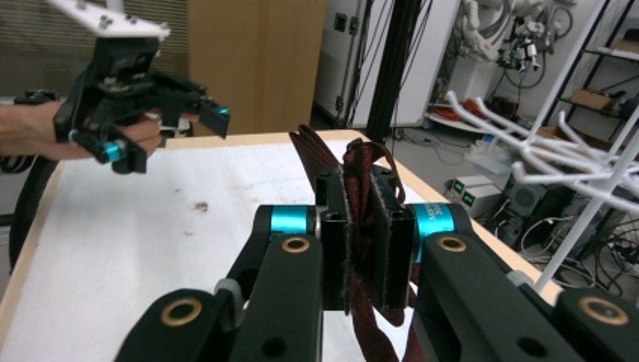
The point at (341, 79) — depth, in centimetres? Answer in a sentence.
Relative to the camera, the point at (341, 79) sits at a depth of 236.8 cm.
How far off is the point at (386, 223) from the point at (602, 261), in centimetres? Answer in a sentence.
The point at (602, 261) and the point at (386, 223) are 209.5 cm apart.
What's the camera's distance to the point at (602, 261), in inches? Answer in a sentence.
Looking through the camera, the point at (602, 261) is about 63.3 in away.
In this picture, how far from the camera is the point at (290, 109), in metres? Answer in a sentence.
The estimated depth of the point at (290, 109) from the camera is 2.128 m.
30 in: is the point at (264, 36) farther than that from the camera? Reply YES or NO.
YES
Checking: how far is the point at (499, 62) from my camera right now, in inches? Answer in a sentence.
The estimated depth of the point at (499, 62) from the camera is 111.3 in.
